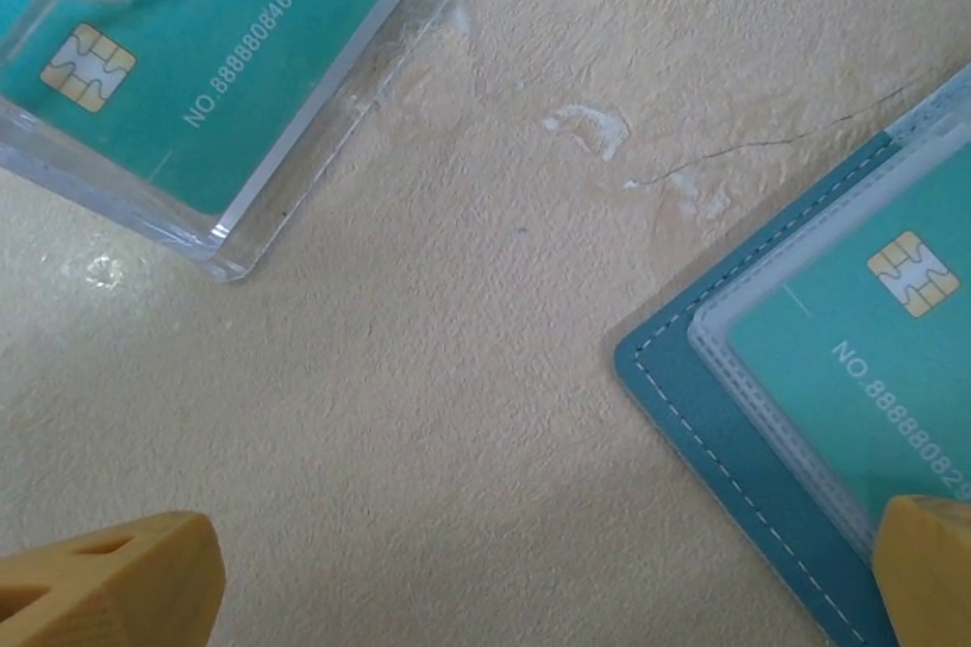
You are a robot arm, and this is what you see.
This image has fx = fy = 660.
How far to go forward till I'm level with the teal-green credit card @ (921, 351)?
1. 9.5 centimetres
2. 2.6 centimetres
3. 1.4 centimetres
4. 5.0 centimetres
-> 3
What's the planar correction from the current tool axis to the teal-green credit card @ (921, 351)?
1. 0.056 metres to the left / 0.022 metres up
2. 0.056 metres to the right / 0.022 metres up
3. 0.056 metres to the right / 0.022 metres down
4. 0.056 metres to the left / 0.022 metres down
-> 2
